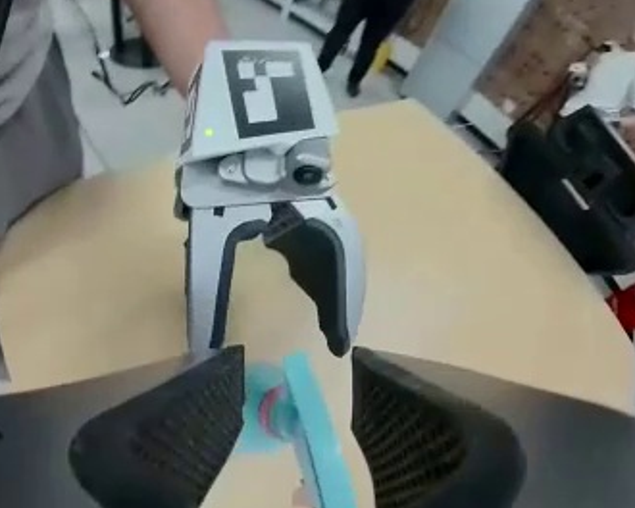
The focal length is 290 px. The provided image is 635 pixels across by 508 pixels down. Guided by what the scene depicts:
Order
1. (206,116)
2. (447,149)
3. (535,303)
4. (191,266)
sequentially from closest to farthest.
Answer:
1. (206,116)
2. (191,266)
3. (535,303)
4. (447,149)

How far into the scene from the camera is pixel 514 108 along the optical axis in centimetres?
226.4

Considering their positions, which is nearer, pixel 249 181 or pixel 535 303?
pixel 249 181

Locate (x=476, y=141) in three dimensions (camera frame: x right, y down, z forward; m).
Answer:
(1.541, -1.031, 2.486)

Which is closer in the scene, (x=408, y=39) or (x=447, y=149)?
(x=447, y=149)

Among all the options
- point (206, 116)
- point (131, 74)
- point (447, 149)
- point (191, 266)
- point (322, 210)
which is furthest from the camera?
point (131, 74)

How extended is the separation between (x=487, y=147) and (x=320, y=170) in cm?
302.3

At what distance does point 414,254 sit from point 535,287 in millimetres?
315

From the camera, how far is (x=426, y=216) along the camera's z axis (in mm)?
522

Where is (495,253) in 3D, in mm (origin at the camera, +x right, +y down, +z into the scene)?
(356, 6, 544)

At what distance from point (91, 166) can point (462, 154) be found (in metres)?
1.635

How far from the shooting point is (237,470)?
270 mm

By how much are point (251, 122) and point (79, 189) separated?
0.348 meters

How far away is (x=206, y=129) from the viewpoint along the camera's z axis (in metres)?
0.136

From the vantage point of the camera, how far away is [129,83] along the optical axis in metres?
1.484

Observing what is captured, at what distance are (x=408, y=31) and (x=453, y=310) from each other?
10.813 feet

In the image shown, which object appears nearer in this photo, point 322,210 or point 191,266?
point 191,266

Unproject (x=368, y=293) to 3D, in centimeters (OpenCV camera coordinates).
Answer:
(7.0, 5.5, 40.4)

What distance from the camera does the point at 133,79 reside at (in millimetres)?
1508

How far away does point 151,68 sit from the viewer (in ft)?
5.251

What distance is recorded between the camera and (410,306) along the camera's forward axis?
41.7cm

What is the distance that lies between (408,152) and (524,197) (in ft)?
1.352

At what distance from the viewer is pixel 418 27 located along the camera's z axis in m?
2.424
